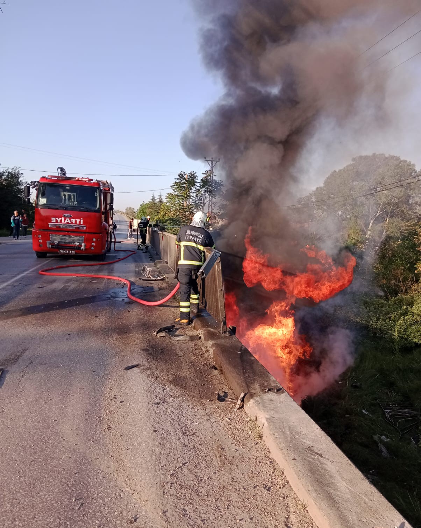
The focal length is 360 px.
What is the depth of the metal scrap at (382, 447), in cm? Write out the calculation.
Edge pixels: (377, 434), (388, 457)
Real span ≈ 34.5 cm
Span in the image = √((388 - 377)² + (457 - 434)²) = 25 px
Distance from the camera = focal length × real span / span in the image = 360 × 34.5 / 25 = 496.8 cm
